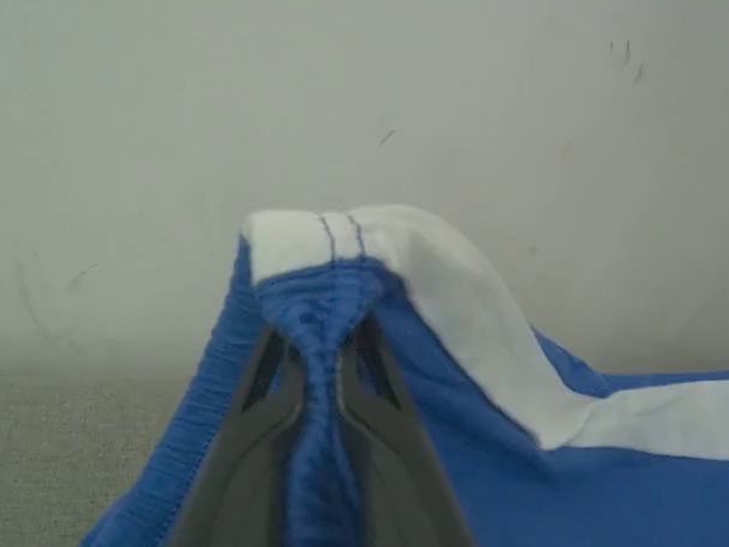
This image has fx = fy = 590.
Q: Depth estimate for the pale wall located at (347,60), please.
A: 358 millimetres or so.
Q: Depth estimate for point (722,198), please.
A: 486 millimetres or so.
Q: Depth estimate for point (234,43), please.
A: 339 millimetres or so.
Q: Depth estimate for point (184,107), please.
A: 355 millimetres or so.
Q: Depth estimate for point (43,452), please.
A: 276 millimetres or so.
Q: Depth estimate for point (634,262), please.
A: 509 millimetres or so.
